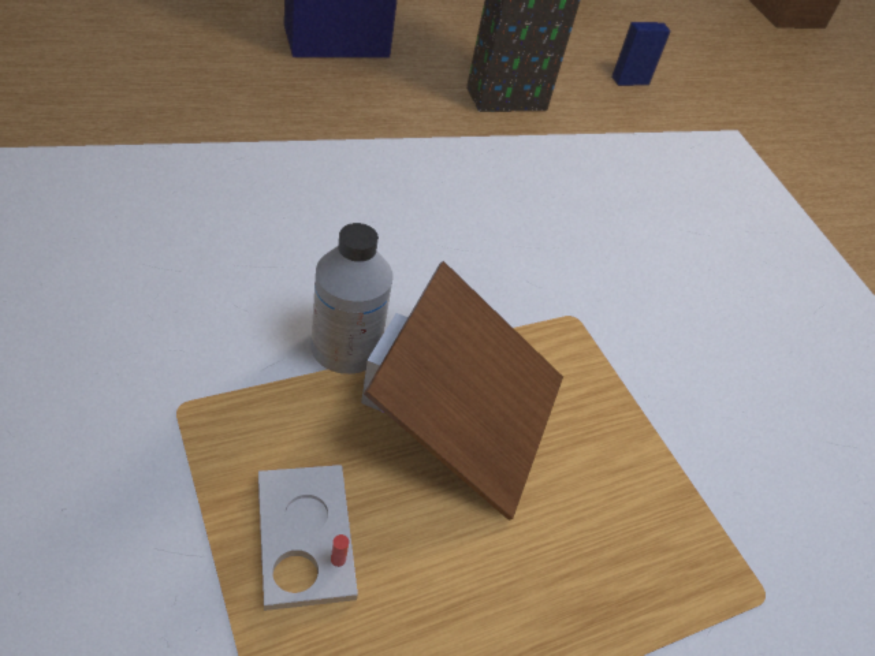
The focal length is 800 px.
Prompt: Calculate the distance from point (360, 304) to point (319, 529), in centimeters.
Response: 17

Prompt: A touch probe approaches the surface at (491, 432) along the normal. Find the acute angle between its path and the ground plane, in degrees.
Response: 58

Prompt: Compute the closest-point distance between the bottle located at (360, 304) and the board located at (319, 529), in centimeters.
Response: 10

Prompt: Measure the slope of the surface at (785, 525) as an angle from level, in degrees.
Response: 0

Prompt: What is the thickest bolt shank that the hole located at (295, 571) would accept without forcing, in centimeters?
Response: 3

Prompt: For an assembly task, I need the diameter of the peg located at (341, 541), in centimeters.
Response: 1

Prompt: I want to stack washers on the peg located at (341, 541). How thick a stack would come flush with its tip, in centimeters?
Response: 3

